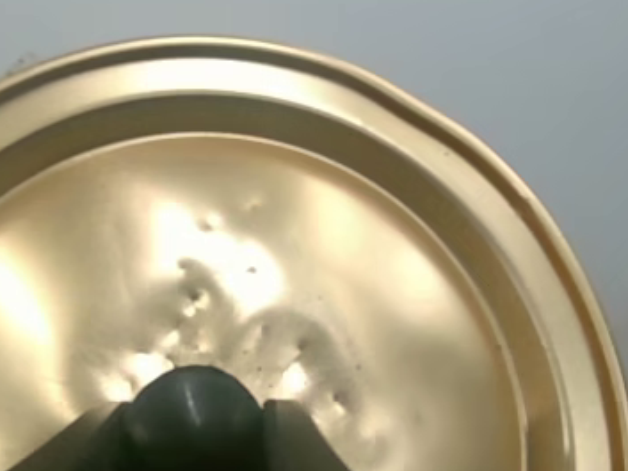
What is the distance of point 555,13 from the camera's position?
38.4 cm

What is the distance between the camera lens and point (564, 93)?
0.400 meters

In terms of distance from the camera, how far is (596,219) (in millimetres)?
432

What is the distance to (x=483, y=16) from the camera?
37.2 cm

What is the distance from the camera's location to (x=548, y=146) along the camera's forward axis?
1.334 ft

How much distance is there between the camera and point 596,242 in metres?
0.437
